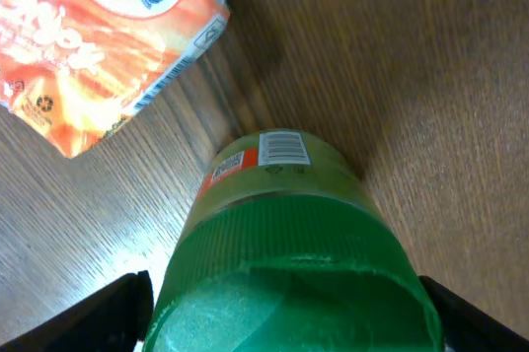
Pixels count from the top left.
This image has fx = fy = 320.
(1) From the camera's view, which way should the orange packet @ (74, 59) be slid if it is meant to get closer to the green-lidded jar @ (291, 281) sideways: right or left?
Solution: right
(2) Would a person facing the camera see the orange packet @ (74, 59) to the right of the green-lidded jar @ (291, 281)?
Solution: yes
